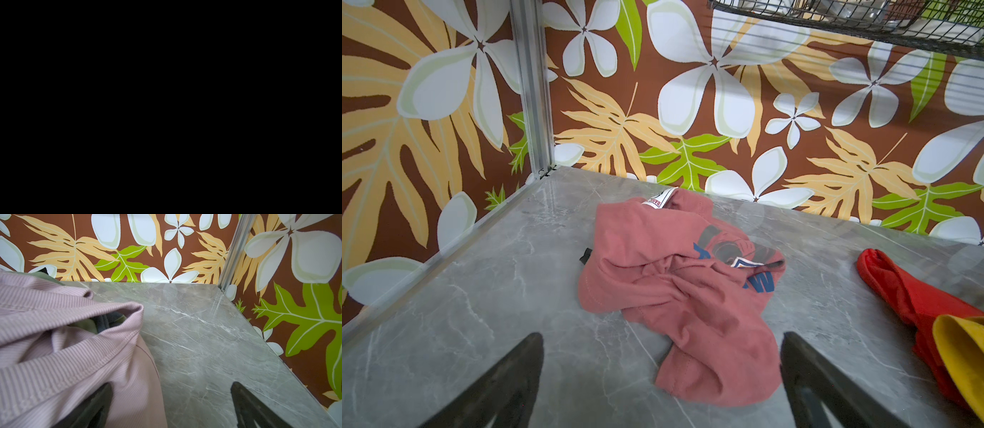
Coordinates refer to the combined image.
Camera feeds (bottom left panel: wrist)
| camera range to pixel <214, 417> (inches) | 6.4 |
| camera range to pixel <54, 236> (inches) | 14.0 |
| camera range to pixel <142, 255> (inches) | 16.3 |
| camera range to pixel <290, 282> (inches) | 10.9 |
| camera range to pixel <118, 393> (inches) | 3.5 |
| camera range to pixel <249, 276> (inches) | 15.5 |
